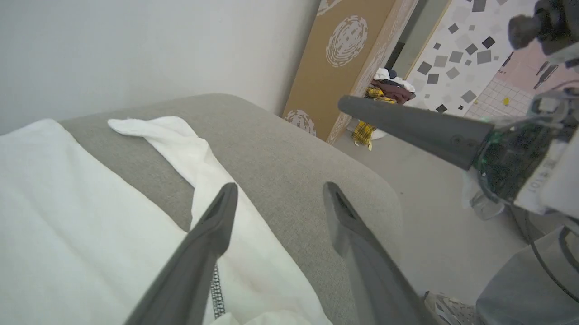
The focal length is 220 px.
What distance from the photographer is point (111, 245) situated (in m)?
0.17

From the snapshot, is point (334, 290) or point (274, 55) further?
point (274, 55)

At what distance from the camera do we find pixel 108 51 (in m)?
0.41

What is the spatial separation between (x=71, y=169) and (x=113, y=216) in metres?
0.09

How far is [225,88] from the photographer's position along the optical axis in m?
0.73

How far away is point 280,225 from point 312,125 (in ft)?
2.73

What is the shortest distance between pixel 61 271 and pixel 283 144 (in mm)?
296

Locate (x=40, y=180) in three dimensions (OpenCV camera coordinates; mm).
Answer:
(-240, 23, 204)

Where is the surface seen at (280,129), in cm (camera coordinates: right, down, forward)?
(-1.3, -5.2, 41.9)

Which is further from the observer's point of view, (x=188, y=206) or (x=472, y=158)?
(x=188, y=206)

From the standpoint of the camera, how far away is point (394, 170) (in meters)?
1.16

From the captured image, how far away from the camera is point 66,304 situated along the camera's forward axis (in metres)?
0.14

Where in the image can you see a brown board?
(343, 59)

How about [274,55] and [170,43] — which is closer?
[170,43]

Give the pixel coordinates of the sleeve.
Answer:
(181, 144)

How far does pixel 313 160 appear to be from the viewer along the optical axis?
0.37 meters

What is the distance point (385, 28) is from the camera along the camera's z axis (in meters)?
0.70

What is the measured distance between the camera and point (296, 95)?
3.306ft

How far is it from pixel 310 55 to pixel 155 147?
0.74 meters
